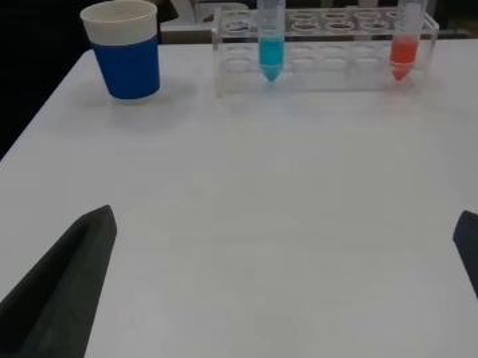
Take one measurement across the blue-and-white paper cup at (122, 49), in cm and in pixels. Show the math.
Physical span ≈ 6.4 cm
Edge pixels: (94, 51), (157, 48)
Span in pixels = √((157 - 94)² + (51 - 48)²) = 63 px
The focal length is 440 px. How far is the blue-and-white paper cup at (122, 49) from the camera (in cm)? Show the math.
Depth = focal length · physical span / span in pixels = 440 · 6.4 / 63 = 44.7 cm
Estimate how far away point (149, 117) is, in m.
0.462
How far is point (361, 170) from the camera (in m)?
0.384
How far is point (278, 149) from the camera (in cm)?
41.3
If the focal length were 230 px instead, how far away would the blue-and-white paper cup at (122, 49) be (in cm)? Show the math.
Depth = focal length · physical span / span in pixels = 230 · 6.4 / 63 = 23.4 cm
